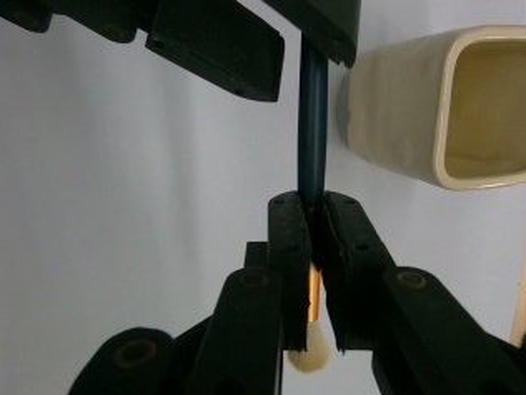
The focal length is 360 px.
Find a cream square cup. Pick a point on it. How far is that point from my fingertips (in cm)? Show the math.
Where the fingertips would meet: pixel (307, 220), depth ≈ 11.2 cm
Cream square cup: pixel (446, 75), depth ≈ 17.2 cm
Forward = object depth - fingertip depth = 17.2 - 11.2 = 6.0 cm
Right of the fingertips ≈ 7.2 cm
Down from the fingertips ≈ -6.6 cm
Distance = √(forward² + right² + down²) = √(6.0² + 7.2² + (-6.6)²) = 11.5 cm
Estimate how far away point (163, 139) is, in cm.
24.6
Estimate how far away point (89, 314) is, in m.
0.264
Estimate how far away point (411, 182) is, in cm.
31.2
